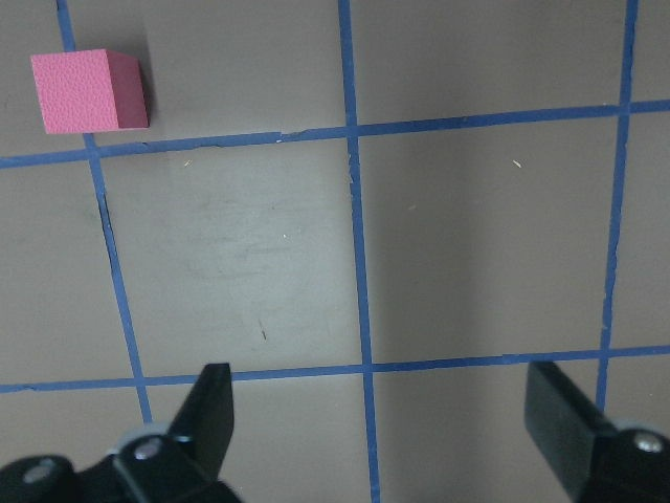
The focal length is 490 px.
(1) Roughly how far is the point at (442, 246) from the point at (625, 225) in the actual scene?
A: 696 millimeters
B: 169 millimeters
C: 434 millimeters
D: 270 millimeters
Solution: B
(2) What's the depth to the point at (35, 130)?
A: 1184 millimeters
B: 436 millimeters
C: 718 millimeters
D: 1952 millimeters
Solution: B
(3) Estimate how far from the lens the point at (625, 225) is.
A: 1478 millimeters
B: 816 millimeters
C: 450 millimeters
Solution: C
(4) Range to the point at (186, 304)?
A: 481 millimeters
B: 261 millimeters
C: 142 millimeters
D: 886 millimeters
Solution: A
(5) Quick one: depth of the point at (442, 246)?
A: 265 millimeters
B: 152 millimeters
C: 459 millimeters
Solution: C
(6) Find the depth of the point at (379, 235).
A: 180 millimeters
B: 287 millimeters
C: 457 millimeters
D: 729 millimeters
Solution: C
